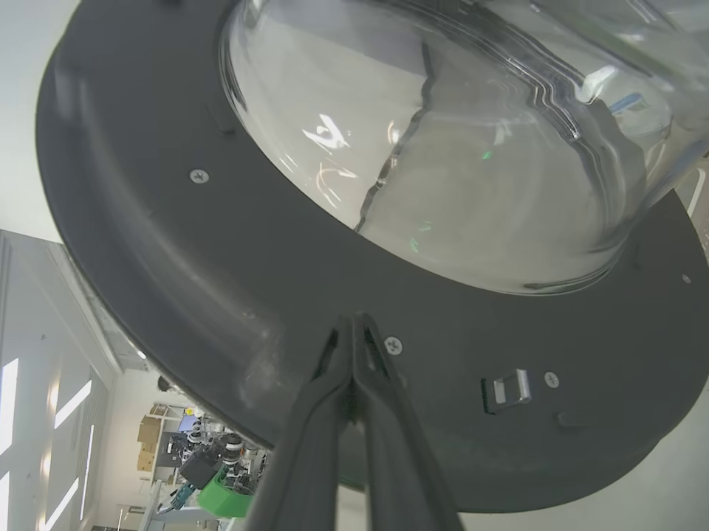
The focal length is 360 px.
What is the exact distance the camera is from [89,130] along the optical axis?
0.127 m

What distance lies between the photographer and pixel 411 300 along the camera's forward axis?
0.469 ft

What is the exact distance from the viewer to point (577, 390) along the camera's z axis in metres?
0.152

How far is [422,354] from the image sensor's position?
134 mm

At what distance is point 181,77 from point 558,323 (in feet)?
0.638

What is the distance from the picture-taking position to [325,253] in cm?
13.8

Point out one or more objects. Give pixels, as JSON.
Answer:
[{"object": "clear glass bowl", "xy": [459, 133]}]

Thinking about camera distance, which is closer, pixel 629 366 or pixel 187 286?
pixel 187 286

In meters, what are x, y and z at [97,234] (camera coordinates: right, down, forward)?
(-0.087, -0.011, 0.117)

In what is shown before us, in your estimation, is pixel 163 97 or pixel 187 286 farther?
pixel 163 97

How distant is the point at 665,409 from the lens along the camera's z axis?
16.3 centimetres

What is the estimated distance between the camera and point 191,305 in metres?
0.118

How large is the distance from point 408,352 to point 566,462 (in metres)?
0.071

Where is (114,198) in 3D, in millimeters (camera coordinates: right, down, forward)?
(-84, -23, 121)

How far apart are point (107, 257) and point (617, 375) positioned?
20.9 cm

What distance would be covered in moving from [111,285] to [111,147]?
0.169ft

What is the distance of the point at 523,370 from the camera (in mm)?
147
